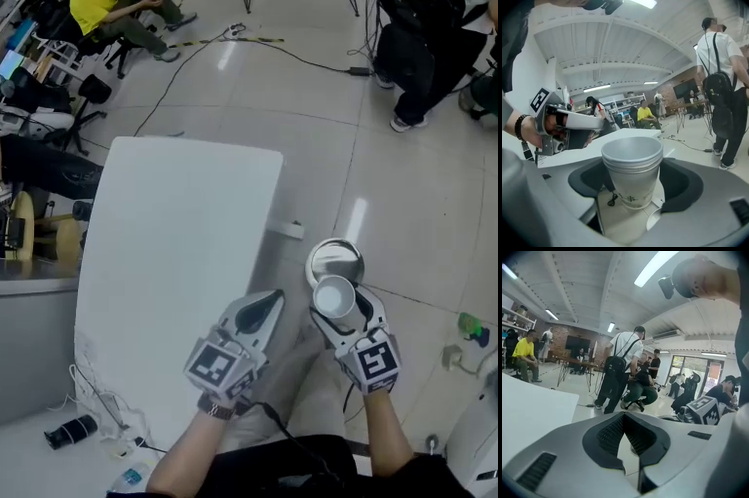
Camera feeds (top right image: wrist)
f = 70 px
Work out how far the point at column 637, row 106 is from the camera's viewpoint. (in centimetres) ~447.9cm
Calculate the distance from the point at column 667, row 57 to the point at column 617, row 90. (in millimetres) ~3212mm
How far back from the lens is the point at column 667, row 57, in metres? ~2.202m
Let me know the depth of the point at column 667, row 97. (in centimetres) ~437.6cm
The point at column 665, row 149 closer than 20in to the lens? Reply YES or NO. NO
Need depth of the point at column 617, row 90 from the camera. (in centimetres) ~420.6cm
